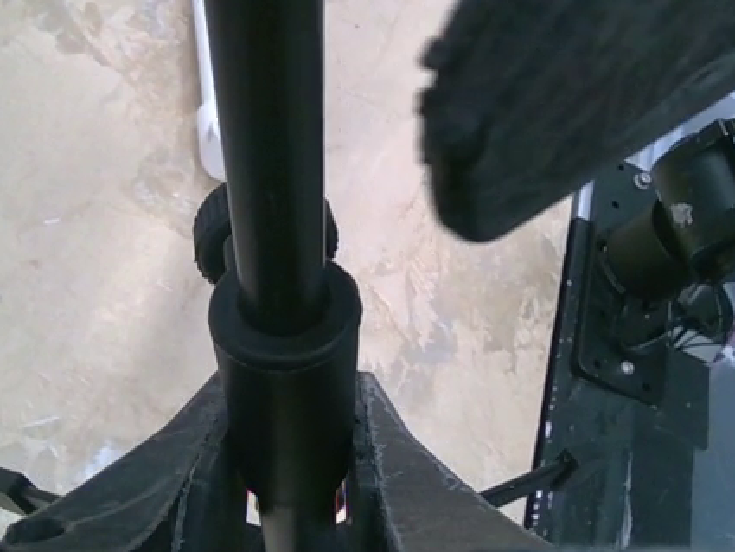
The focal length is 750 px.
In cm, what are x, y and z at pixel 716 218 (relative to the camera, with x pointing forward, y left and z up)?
(44.4, -20.6, 3.4)

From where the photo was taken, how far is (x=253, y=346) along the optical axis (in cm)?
9.0

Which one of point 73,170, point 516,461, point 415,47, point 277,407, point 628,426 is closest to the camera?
point 277,407

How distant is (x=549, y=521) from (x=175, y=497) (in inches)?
16.28

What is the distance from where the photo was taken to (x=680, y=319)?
0.521 metres

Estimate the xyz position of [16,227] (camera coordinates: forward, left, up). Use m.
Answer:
(0.404, 0.195, 0.027)

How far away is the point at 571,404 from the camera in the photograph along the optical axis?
49.7 cm

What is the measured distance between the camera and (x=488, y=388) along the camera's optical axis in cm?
48.2

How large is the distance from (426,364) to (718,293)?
0.205 metres

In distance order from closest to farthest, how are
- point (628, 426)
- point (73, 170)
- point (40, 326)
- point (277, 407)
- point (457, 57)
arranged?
point (457, 57) < point (277, 407) < point (40, 326) < point (73, 170) < point (628, 426)

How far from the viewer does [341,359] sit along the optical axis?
0.095 m

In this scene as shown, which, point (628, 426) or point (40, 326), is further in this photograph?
point (628, 426)

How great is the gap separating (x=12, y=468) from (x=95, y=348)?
72mm

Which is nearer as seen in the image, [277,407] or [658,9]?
[658,9]

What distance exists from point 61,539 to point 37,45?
0.459 metres

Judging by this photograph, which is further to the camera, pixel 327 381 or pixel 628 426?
pixel 628 426

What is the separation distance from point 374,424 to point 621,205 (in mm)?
518

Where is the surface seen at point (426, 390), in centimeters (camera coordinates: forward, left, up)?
(46.3, -3.6, -7.0)

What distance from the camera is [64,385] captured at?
38.0cm

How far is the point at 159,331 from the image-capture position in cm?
41.2

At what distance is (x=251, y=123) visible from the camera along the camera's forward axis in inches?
2.69

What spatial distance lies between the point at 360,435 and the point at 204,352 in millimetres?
323

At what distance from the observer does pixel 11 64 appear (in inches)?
17.40
